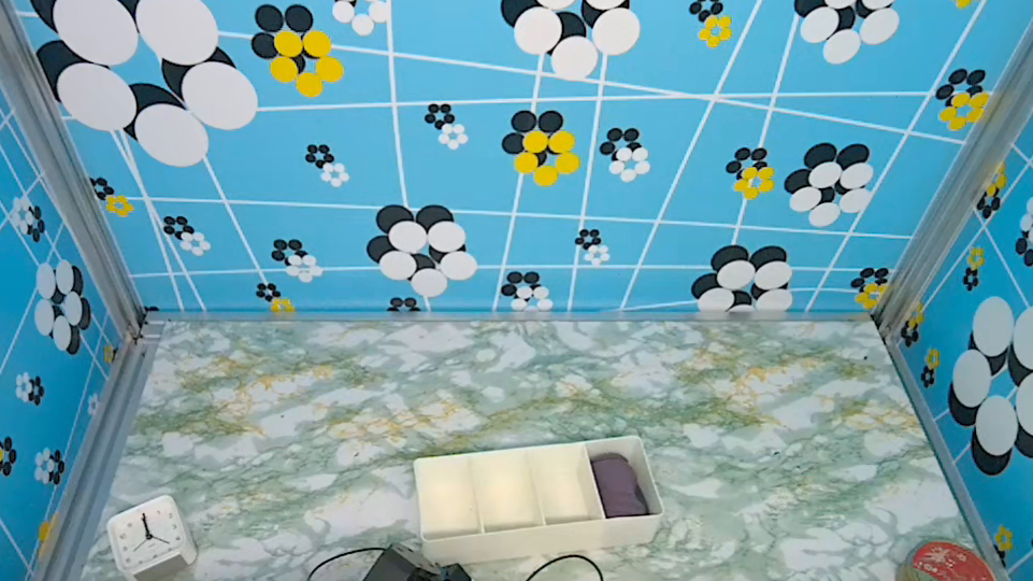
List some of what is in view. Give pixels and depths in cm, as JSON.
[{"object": "purple rolled sock", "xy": [618, 485], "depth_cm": 97.0}]
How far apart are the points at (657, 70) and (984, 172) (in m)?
0.454
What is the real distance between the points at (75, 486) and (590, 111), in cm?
85.8
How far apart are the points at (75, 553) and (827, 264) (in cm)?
112.7
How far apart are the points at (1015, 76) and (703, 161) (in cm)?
36.0
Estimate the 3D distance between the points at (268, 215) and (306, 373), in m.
0.233
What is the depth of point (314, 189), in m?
1.092
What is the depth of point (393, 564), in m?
0.734
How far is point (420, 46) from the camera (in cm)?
94.8
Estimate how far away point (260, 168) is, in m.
1.068
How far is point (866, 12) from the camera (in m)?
0.906
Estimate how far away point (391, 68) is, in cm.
96.6
